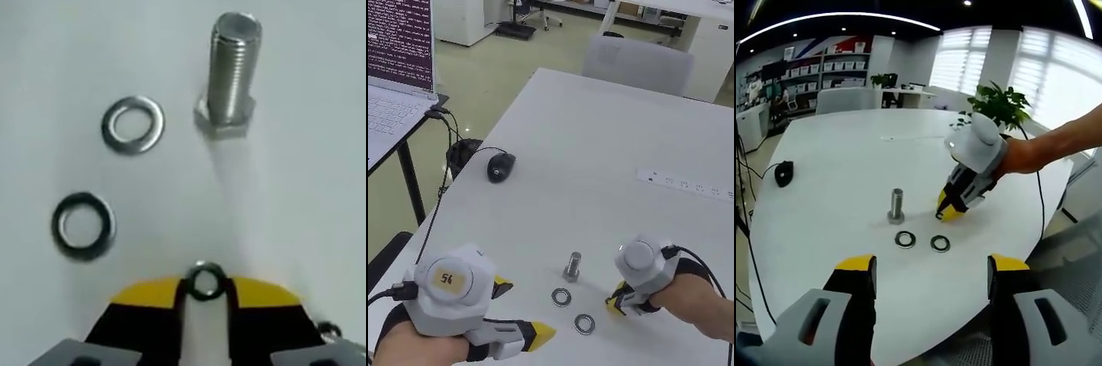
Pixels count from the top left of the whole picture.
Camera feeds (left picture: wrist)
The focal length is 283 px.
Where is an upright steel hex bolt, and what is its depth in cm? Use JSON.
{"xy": [228, 77], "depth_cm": 11.3}
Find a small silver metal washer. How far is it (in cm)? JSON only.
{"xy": [206, 270], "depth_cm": 12.5}
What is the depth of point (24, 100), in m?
0.165
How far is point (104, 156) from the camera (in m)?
0.149
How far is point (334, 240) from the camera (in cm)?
12.9
